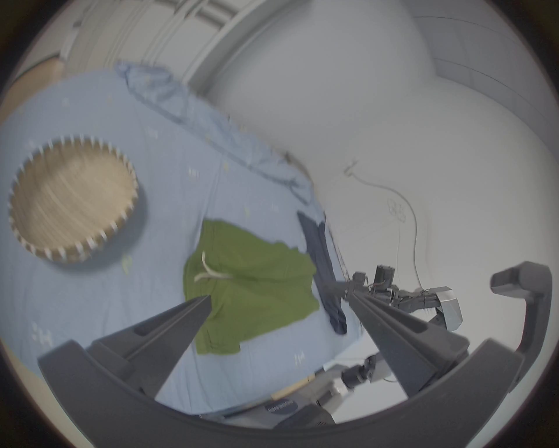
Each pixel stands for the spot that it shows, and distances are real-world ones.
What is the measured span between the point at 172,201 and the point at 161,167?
0.122m

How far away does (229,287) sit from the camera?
32.6cm

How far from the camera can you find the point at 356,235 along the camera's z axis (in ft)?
3.562

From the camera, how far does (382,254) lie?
0.901m

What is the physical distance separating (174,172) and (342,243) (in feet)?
3.773

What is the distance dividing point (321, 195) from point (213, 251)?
1.361 meters

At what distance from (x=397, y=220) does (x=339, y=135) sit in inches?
51.53

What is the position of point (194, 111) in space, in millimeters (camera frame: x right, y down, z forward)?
(-404, -528, 551)

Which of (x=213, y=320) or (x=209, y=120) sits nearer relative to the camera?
(x=213, y=320)

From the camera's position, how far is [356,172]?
4.270 feet

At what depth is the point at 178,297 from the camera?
0.248 metres

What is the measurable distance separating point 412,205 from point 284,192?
35.99 inches

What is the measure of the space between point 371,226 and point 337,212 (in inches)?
13.49

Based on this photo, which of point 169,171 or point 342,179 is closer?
point 169,171

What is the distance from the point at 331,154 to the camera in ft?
5.433

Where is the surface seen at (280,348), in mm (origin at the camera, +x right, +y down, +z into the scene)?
(-1, 350, 349)

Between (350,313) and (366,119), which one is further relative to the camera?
(366,119)

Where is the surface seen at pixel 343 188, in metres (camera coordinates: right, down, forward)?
(0.587, -0.334, 1.339)

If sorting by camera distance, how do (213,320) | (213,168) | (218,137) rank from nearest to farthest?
(213,320)
(213,168)
(218,137)

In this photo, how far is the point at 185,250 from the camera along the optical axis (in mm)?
309

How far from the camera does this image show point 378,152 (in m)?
1.196

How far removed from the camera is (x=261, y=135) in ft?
5.031

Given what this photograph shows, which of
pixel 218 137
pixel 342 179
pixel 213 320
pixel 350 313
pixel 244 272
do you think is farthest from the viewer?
pixel 342 179
